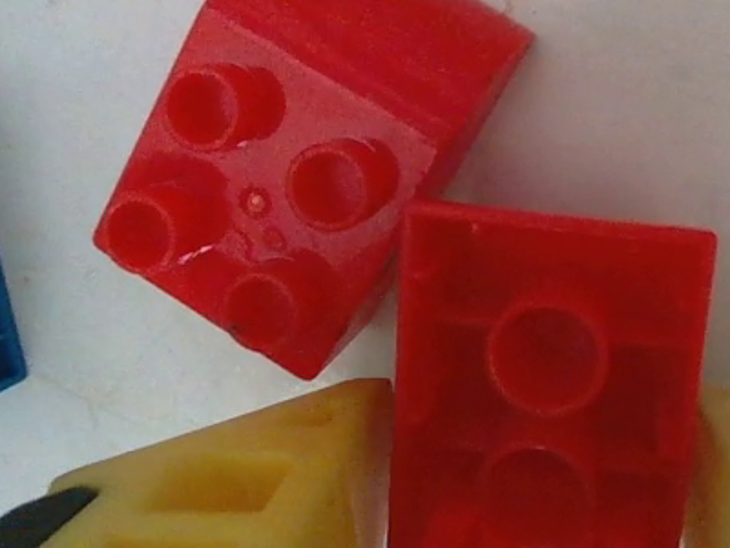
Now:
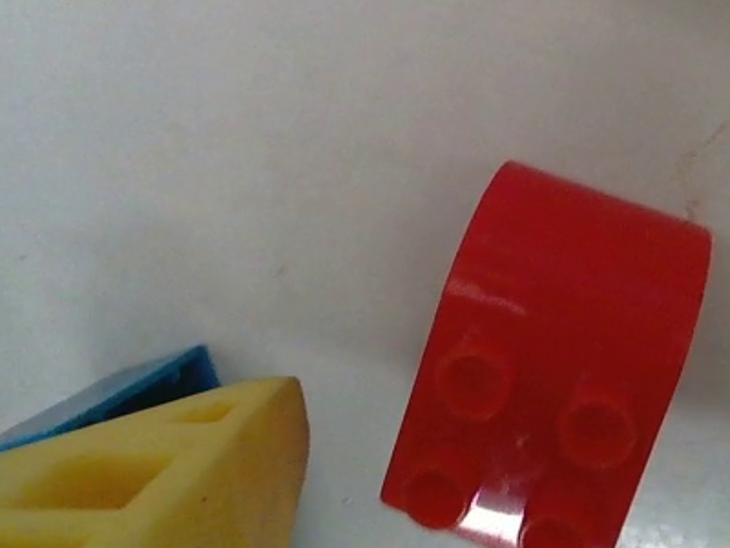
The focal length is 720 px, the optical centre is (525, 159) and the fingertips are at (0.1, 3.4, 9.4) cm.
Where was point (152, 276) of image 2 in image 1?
out of view
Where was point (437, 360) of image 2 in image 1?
[169, 83]
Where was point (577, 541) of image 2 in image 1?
[289, 308]
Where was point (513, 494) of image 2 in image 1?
[229, 245]
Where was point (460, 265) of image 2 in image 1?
out of view
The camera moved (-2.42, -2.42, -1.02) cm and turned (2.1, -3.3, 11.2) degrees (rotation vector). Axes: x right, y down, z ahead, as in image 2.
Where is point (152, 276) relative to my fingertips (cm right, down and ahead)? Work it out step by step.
Match in image 1: out of view, so can't triangulate
Depth ≈ 12.1 cm
Right of the camera = (x − centre x) × depth ÷ focal length = (152 − 525) × 12.1 ÷ 720 = -6.3 cm
Down from the camera = (y − centre y) × depth ÷ focal length = (276 − 159) × 12.1 ÷ 720 = 2.0 cm
From the fingertips = (right, down, depth) − fingertips = (-6.3, 2.0, 12.1) − (0.1, 3.4, 9.4) = (-6.4, -1.4, 2.7) cm
Between the fingers? no
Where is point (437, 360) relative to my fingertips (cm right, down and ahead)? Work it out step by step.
Match in image 1: (169, 83)
Lens distortion: small
Corrected for the turn = (169, 83) rotated by (-2.1, 3.3, -11.2) degrees = (214, 176)
Shift in x = 214 − 437 = -223 px
Pixels from centre = 214 − 525 = -311 px
Depth = (focal length × move right − pixels from centre × move ahead) ÷ shift = (720 × (-2.42) − (-311) × (-1.02)) ÷ (-223) = (-1742.4 − 317.22) ÷ (-223) = -2059.62 ÷ (-223) = 9.2 cm
Right of the camera = (x − centre x) × depth ÷ focal length = (437 − 525) × 9.2 ÷ 720 = -1.1 cm
Down from the camera = (y − centre y) × depth ÷ focal length = (360 − 159) × 9.2 ÷ 720 = 2.6 cm
From the fingertips = (right, down, depth) − fingertips = (-1.1, 2.6, 9.2) − (0.1, 3.4, 9.4) = (-1.2, -0.8, -0.2) cm
Between the fingers? yes
